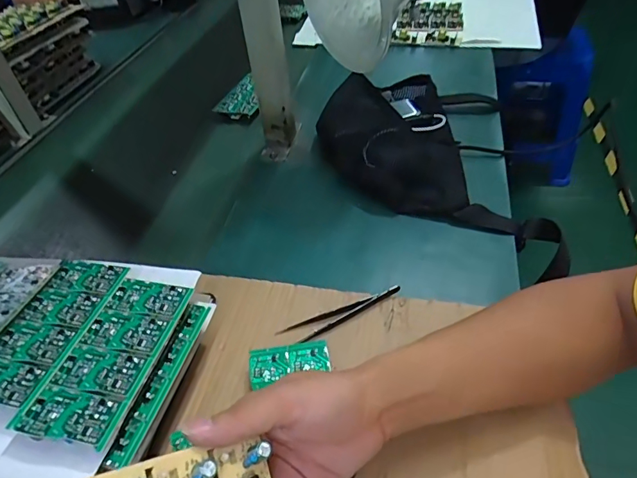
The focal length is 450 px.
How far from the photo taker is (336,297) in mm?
447

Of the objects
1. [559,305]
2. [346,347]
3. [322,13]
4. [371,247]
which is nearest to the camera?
[559,305]

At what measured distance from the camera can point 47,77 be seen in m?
0.80

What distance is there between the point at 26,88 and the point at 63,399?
0.66 metres

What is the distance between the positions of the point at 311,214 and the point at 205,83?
1.048ft

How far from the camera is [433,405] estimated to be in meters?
0.31

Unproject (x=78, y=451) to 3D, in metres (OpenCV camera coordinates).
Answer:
(-0.161, 0.143, 0.299)

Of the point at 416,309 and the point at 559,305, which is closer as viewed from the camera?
the point at 559,305

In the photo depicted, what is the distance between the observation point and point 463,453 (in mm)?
340

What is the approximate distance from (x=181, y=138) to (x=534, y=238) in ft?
1.87

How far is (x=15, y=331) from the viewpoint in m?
0.35

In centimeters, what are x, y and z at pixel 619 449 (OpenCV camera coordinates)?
(60.2, 42.1, 89.3)

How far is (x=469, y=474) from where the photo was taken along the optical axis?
1.089 feet

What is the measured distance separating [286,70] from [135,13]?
71.0cm

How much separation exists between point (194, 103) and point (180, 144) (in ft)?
0.28

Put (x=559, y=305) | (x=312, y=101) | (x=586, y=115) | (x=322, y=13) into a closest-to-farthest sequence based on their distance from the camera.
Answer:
(x=559, y=305), (x=322, y=13), (x=312, y=101), (x=586, y=115)

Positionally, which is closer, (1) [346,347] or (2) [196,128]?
(1) [346,347]

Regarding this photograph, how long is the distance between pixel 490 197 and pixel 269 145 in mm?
310

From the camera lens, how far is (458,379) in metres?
0.31

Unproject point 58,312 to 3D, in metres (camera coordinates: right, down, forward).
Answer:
(-0.213, 0.060, 0.365)

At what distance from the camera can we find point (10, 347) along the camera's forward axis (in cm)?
34.3

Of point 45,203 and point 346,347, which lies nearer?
point 346,347

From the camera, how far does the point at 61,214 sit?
0.60 m
